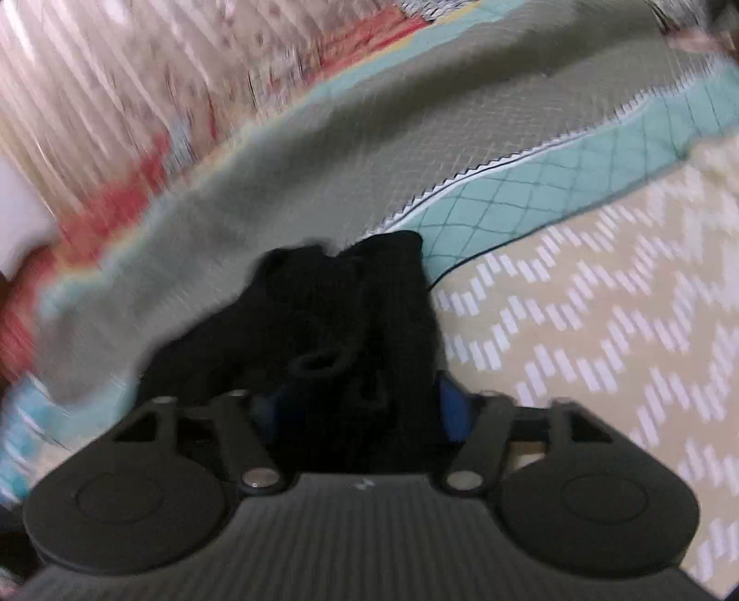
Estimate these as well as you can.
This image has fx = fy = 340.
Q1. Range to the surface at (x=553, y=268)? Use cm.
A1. 16.1cm

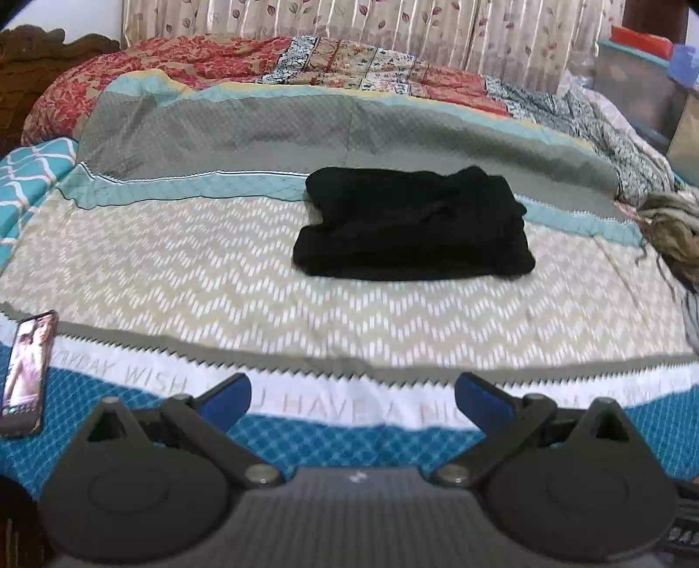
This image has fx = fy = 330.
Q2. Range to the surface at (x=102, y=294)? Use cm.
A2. 29.0cm

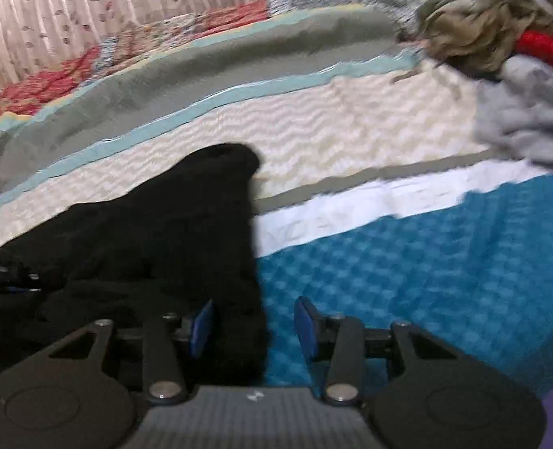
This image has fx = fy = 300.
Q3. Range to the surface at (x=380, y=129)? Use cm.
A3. 28.0cm

